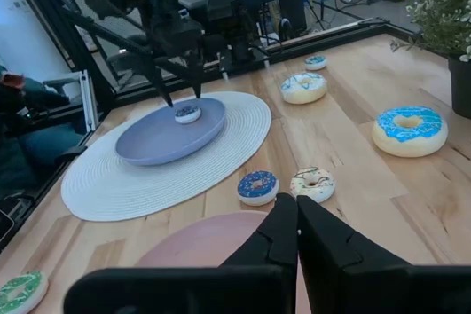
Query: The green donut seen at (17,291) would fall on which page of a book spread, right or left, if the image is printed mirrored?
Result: right
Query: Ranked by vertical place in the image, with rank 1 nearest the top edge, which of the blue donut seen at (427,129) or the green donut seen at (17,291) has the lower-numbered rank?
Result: the blue donut
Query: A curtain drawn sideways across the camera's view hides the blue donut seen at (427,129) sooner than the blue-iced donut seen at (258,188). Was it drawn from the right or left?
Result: right
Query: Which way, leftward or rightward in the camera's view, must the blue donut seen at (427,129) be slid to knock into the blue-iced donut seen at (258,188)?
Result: leftward
